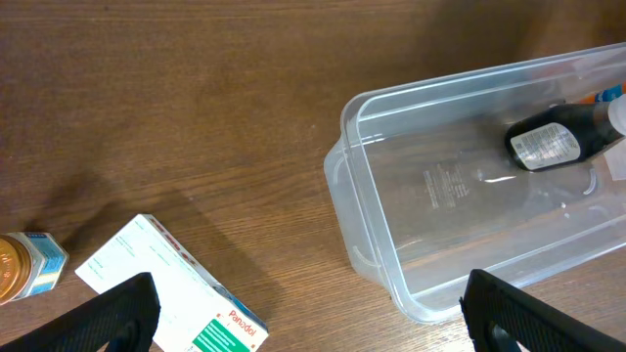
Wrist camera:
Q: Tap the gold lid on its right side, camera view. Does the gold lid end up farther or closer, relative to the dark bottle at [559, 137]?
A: farther
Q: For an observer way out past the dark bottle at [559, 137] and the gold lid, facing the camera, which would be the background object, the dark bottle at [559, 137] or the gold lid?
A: the gold lid
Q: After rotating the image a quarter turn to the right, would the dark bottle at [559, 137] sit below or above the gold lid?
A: below
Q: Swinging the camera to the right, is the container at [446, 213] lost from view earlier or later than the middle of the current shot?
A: later
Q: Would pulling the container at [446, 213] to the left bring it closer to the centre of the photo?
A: yes
